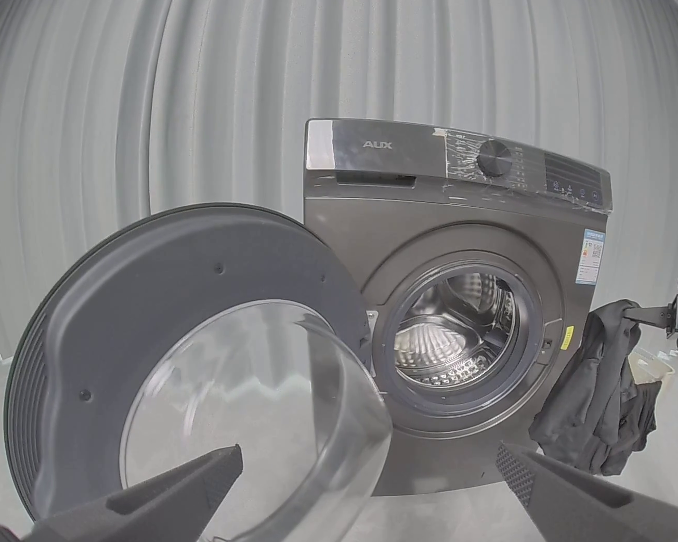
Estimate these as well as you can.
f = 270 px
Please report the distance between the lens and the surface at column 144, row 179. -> 0.869 metres
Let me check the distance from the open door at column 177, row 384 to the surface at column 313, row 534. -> 0.278 metres
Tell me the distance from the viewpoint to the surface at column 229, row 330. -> 0.225 metres
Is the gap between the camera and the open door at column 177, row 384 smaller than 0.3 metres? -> Yes
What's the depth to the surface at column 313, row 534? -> 0.251 metres
